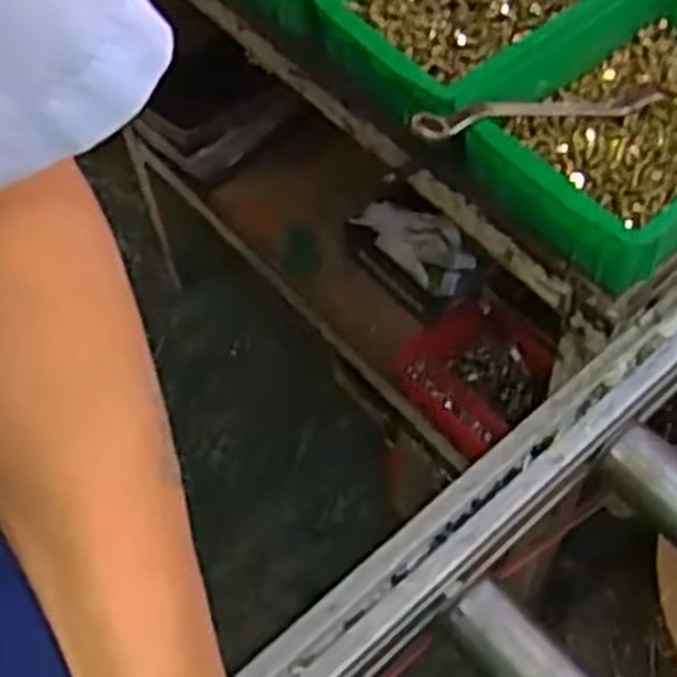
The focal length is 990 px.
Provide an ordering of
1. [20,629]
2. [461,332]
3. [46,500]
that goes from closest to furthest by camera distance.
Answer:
[46,500] < [20,629] < [461,332]

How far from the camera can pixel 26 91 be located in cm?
24.4

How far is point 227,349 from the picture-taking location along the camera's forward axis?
61.32 inches

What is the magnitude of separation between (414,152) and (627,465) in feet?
0.919

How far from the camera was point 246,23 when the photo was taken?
840 millimetres

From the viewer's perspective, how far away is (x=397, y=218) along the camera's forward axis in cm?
113.5

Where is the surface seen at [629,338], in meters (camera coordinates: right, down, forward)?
(0.200, 0.000, 0.673)

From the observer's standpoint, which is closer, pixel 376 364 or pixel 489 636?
pixel 489 636

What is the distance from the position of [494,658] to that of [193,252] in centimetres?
111.5

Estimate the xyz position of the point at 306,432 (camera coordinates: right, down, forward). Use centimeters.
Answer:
(-4.7, 13.9, 148.4)

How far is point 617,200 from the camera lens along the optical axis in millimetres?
686

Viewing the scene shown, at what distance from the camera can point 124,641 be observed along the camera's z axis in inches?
13.03

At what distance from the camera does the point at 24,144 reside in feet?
0.859

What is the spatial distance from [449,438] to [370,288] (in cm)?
21.9

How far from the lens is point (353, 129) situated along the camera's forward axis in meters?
0.796

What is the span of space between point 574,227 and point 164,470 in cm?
39.5

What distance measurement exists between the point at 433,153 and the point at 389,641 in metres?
0.342

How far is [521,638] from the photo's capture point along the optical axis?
60.3cm

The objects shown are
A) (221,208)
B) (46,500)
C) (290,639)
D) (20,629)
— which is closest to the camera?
(46,500)

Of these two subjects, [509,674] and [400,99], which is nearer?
[509,674]

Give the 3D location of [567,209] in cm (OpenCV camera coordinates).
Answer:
(15.2, -8.5, 64.6)

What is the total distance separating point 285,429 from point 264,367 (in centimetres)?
10.7
